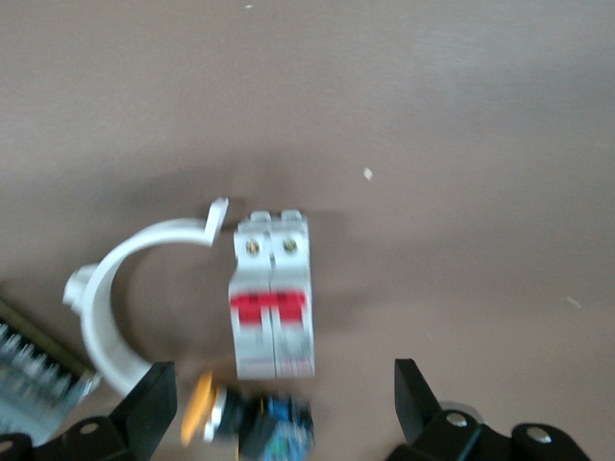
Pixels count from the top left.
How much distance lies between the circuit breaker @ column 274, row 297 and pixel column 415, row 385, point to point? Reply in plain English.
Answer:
The actual distance between the circuit breaker @ column 274, row 297 and pixel column 415, row 385 is close to 6.5 cm.
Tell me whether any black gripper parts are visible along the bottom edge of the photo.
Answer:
Yes, black gripper parts are visible along the bottom edge.
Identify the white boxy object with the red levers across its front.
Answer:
It is a two-pole circuit breaker.
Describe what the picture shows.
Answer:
A robot gripper's black fingers are above a brownish-grey surface holding a white circuit breaker with red switches, a curved white plastic piece, a part with an orange tip, and a partly visible item at the left edge.
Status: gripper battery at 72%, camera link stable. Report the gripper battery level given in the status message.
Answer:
The gripper battery level is 72%.
